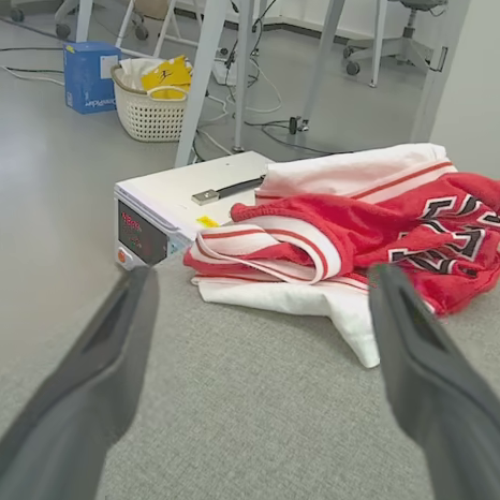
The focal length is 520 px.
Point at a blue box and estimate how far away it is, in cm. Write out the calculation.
Location: (92, 56)
Edge pixels: (91, 42), (91, 112)
Size in pixels = 112 - 42 = 70 px
True size: about 20.5 cm
Depth = focal length * true size / size in pixels = 520 * 20.5 / 70 = 152.3 cm
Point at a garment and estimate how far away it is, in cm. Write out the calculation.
Location: (354, 211)
Edge pixels: (256, 196), (486, 290)
Size in pixels = sqrt((486 - 256)^2 + (290 - 196)^2) = 248 px
True size: about 17.9 cm
Depth = focal length * true size / size in pixels = 520 * 17.9 / 248 = 37.5 cm
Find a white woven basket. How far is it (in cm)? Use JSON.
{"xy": [149, 115], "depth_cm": 147.1}
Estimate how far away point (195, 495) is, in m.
0.238
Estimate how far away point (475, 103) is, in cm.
72.7
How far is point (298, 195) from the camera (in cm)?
36.7
